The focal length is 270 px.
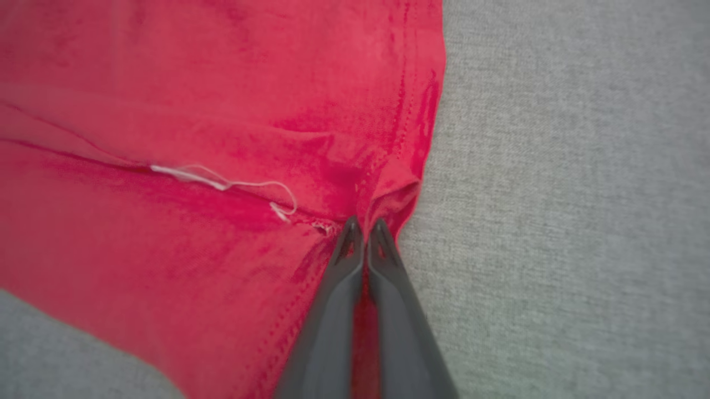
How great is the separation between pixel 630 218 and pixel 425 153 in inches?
2.89

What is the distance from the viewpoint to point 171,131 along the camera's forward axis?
0.12 meters

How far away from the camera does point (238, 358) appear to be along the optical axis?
0.09 meters

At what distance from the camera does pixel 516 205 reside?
0.316ft

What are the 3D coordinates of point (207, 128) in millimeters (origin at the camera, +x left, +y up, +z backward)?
(60, 29, -113)

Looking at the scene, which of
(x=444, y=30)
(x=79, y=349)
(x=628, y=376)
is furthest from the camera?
(x=444, y=30)

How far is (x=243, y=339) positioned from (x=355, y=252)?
47 mm

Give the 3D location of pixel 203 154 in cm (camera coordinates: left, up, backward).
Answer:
(6.1, 1.8, -11.1)

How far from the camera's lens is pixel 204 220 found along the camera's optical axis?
0.344 ft

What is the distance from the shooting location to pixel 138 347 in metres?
0.09

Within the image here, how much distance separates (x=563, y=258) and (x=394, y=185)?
61 millimetres

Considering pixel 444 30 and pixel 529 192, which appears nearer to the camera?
pixel 529 192

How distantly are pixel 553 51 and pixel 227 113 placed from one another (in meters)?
0.15

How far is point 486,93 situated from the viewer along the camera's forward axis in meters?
0.11

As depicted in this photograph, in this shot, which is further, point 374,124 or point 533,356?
point 374,124

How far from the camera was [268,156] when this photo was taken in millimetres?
108

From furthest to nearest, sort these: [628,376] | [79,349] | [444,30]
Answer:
[444,30]
[79,349]
[628,376]

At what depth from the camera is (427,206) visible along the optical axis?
0.10m

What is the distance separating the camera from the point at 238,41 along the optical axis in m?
0.13

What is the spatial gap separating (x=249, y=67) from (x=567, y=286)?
0.15 m

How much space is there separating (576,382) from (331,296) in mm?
79

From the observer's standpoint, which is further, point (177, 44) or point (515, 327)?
point (177, 44)

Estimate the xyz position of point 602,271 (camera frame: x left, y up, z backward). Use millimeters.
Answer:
(-81, -24, -86)
